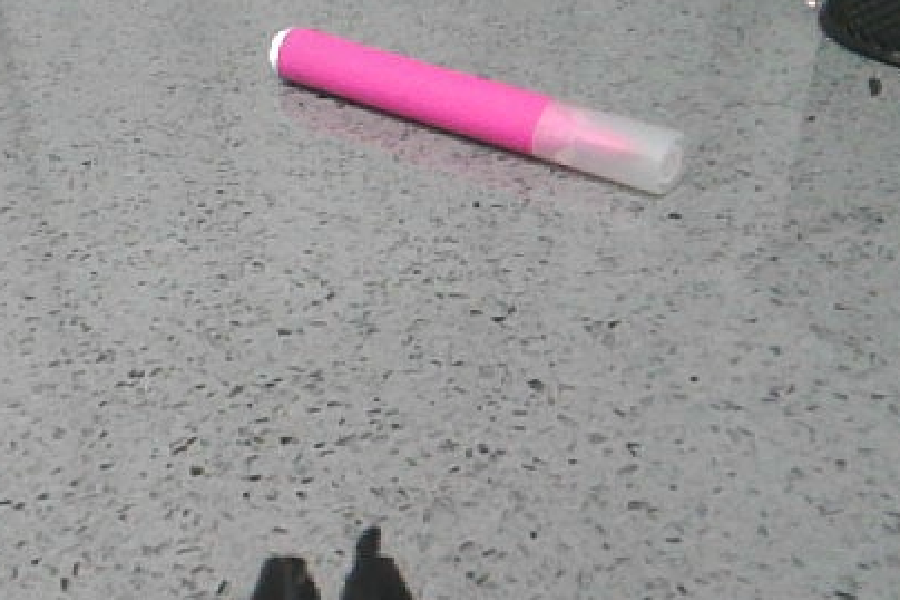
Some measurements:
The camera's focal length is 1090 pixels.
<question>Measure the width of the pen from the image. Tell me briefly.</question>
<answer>Side to side, the width of the pen is about 1.5 centimetres.</answer>
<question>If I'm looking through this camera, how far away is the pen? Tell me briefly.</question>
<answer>From the viewpoint of this photo, the pen is 29.0 centimetres away.</answer>
